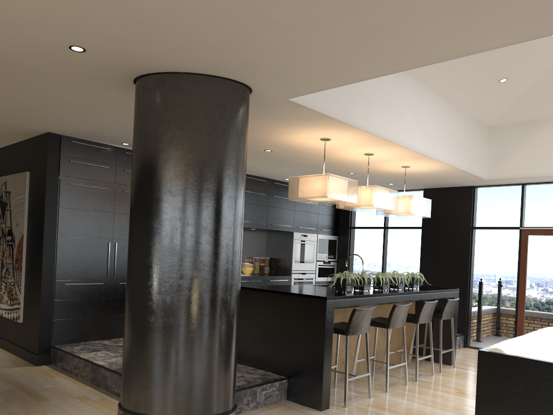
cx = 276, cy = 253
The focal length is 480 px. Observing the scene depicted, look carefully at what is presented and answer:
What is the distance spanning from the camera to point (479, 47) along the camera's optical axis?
9.30ft

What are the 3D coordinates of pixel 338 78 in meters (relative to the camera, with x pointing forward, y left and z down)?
(3.43, -0.44, -1.26)

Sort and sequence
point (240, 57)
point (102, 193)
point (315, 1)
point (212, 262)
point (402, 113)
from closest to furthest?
point (315, 1) → point (240, 57) → point (212, 262) → point (402, 113) → point (102, 193)

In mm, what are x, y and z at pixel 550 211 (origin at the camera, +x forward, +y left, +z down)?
(7321, -4209, -639)

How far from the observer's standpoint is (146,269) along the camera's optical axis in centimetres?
351

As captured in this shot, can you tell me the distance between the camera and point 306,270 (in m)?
9.15

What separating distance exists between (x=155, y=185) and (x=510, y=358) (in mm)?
3023

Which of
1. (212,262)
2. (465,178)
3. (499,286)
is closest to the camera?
(212,262)

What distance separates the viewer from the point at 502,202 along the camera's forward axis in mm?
7801

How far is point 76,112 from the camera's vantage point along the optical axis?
4.66 meters

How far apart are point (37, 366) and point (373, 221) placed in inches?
252

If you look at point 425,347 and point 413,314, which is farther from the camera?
point 425,347

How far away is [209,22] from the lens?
268 centimetres

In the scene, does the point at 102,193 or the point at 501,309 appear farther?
the point at 501,309

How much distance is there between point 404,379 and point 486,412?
1.95 metres

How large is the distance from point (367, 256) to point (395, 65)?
6565mm

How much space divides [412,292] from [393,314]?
0.60 meters

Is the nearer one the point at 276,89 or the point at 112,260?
the point at 276,89

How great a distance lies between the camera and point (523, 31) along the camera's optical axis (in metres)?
2.60

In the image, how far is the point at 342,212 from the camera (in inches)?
387

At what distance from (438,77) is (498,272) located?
144 inches

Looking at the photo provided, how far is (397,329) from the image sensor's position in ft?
21.8

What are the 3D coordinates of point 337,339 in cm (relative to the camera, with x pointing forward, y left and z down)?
(518, -66, 94)
